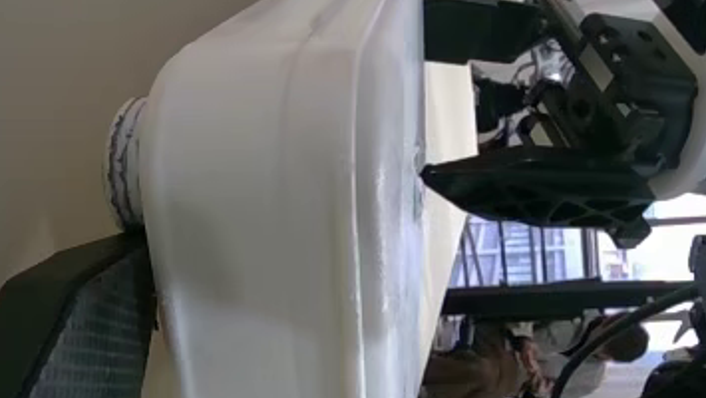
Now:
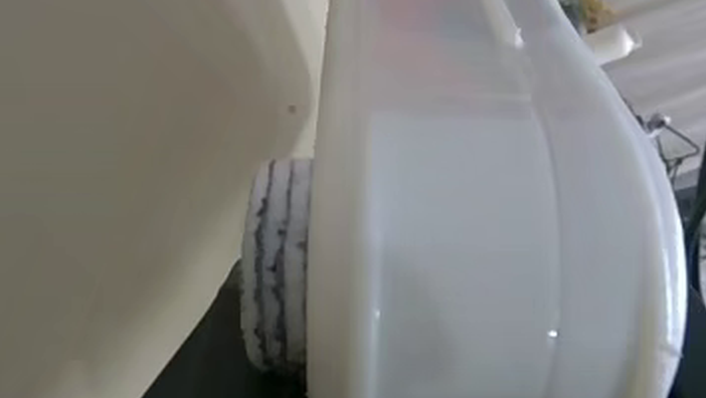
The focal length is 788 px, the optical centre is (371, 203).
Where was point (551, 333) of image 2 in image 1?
moved
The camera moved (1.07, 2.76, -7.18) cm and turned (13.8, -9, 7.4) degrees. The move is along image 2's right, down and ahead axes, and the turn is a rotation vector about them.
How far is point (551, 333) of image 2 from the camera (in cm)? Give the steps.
Match in image 1: it moved, so can't triangulate
Depth ≈ 5.7 cm
